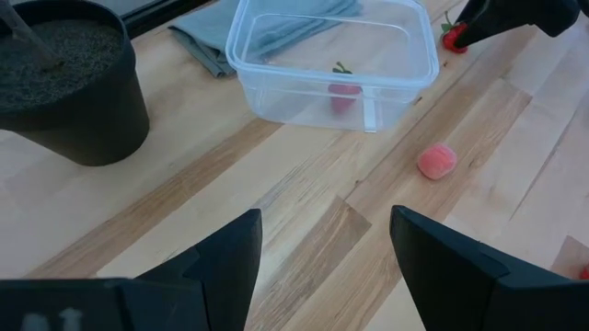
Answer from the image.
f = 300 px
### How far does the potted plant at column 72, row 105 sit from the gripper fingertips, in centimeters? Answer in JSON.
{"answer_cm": 19.8}

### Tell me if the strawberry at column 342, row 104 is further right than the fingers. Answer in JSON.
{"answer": true}

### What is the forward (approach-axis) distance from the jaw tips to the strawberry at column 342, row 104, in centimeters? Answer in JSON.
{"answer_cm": 16.9}

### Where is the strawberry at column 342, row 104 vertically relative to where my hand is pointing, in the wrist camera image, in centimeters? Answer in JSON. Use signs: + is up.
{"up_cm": 1.9}

